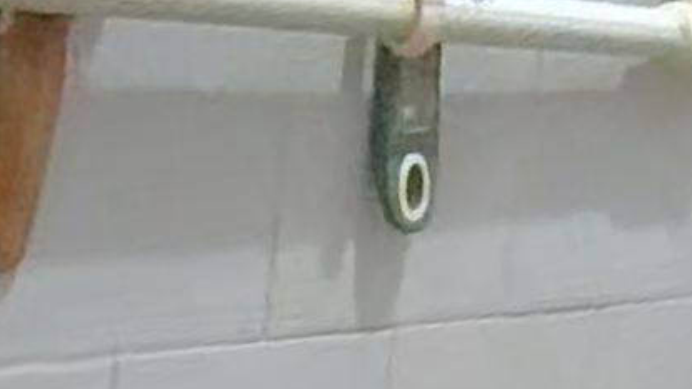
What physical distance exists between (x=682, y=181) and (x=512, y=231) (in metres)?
0.136

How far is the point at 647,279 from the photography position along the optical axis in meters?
0.788

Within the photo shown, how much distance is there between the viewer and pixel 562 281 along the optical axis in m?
0.741

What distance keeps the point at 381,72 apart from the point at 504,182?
110 millimetres

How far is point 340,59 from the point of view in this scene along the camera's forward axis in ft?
1.999

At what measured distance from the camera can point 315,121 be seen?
611 mm

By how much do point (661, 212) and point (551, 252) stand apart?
0.292 feet

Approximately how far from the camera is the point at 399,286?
2.175 feet

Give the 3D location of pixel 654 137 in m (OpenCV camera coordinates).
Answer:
(0.176, -0.032, 0.754)

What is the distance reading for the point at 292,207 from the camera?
616 millimetres

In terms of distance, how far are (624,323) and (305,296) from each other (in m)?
0.243

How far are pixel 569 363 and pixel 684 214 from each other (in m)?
0.114

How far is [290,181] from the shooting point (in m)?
0.612

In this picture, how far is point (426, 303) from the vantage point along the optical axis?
0.678 metres

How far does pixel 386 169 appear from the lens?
24.55 inches

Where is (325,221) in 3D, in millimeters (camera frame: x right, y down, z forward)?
(-9, 12, 627)

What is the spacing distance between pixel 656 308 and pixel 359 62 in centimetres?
28.7

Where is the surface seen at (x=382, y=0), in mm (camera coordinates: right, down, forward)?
(15, -81, 558)
